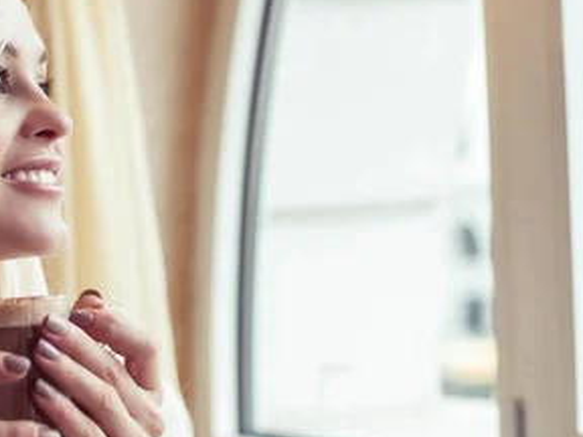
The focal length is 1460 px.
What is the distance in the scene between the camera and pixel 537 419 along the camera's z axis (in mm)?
1621

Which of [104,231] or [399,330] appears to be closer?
[104,231]

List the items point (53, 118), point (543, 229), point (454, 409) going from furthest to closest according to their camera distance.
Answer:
point (454, 409)
point (543, 229)
point (53, 118)

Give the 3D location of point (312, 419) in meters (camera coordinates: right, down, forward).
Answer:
(0.03, 0.33, 2.39)

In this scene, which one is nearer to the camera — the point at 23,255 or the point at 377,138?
the point at 23,255

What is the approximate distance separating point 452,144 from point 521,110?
0.71 meters

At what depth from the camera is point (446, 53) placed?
234 cm

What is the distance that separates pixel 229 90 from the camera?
7.55 ft

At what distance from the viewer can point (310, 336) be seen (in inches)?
96.4

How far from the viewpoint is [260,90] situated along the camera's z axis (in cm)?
234

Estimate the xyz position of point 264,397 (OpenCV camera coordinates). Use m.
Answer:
(-0.04, 0.29, 2.39)

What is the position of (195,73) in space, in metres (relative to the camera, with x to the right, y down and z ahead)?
(-0.15, -0.23, 2.34)

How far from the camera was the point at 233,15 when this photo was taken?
2.28 meters

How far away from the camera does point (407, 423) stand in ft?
7.65

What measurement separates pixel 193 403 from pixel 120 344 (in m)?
1.19

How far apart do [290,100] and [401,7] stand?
24 centimetres

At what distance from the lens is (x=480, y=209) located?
233 cm

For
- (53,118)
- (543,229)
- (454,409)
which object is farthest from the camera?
(454,409)

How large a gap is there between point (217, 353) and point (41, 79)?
3.22 ft

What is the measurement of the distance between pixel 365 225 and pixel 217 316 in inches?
13.0

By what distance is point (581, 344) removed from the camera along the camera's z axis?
158 centimetres

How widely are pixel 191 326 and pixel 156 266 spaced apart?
459 millimetres

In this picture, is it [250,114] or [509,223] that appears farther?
[250,114]
